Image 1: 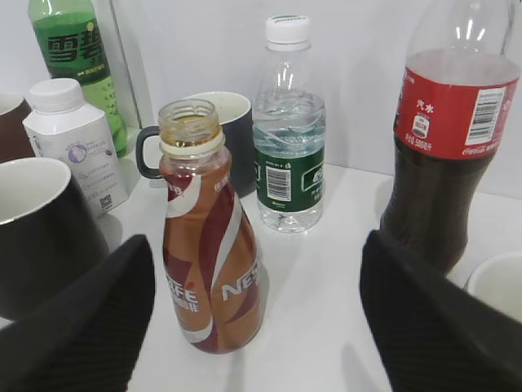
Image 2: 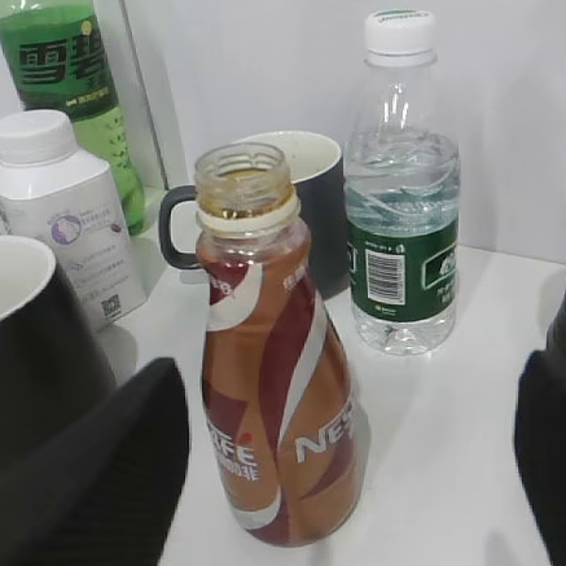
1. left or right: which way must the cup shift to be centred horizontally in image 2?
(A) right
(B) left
(A) right
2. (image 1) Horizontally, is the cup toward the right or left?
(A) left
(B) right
(A) left
